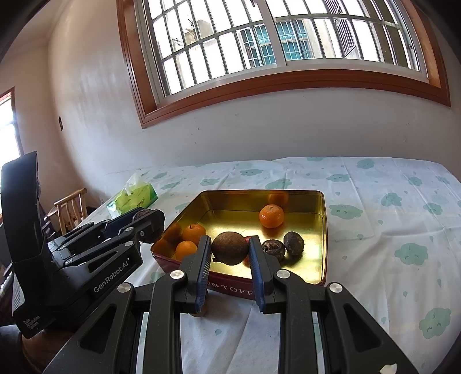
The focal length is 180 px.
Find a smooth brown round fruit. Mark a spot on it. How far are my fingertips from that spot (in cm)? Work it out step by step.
Where the fingertips would meet: pixel (231, 244), depth ≈ 12.9 cm
Smooth brown round fruit: pixel (230, 248), depth ≈ 11.2 cm
Ahead = object depth - fingertip depth = 11.2 - 12.9 = -1.7 cm
Right of the fingertips ≈ -0.1 cm
Down from the fingertips ≈ -0.2 cm
Distance = √(ahead² + right² + down²) = √((-1.7)² + (-0.1)² + (-0.2)²) = 1.7 cm
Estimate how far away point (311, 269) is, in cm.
20.1
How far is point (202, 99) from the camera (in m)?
0.65
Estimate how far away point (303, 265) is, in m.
0.21
